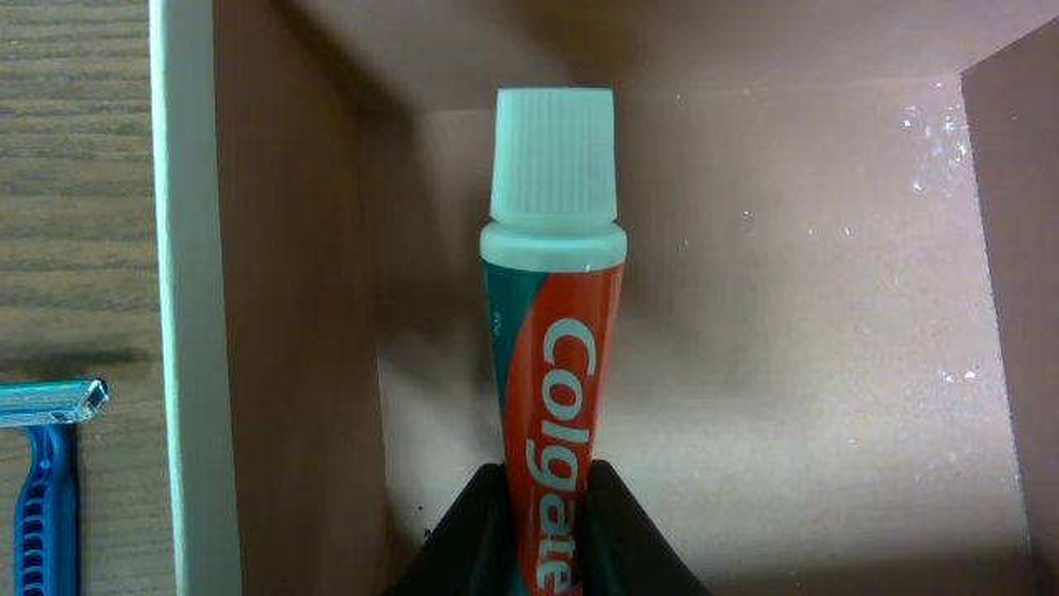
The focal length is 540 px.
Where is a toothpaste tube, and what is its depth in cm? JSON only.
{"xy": [553, 239], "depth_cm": 6.8}
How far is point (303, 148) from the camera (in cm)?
11.3
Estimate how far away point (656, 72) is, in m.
0.146
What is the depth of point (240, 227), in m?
0.083
